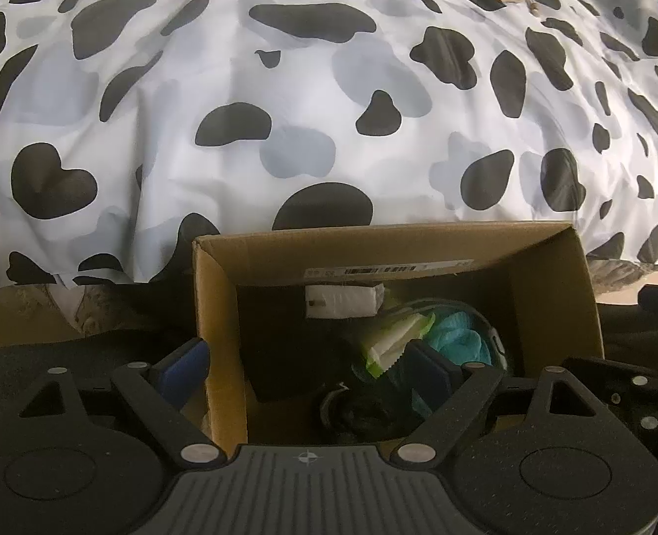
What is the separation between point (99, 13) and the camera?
8.35 inches

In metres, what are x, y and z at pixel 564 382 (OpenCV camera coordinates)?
(0.063, 0.031, 0.080)

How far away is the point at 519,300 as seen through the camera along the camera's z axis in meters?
0.285

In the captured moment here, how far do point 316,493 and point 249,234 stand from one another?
15.0 cm

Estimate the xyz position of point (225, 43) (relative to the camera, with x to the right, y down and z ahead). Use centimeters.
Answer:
(-7.4, -16.5, 22.5)

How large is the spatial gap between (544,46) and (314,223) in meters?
0.334

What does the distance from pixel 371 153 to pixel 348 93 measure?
47 millimetres

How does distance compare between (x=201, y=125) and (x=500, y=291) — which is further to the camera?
(x=500, y=291)

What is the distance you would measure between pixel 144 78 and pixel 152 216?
9.2cm

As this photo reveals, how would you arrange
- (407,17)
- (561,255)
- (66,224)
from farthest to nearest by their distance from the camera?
(407,17) → (561,255) → (66,224)

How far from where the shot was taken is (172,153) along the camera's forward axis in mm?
211

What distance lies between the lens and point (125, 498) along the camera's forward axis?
0.044 meters

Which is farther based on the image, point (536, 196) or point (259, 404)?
point (536, 196)

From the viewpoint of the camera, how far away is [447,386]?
0.100 m

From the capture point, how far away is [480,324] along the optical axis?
287 mm

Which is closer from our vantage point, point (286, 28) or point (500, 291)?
point (286, 28)

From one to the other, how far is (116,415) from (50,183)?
20.1 centimetres

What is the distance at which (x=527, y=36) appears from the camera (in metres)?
0.297

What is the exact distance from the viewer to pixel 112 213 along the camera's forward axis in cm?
22.0

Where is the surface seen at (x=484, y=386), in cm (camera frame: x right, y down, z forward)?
(4.1, 3.1, 8.7)

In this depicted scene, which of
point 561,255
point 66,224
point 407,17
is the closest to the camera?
point 66,224

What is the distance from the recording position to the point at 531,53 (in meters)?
0.294

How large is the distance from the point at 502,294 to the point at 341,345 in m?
0.150
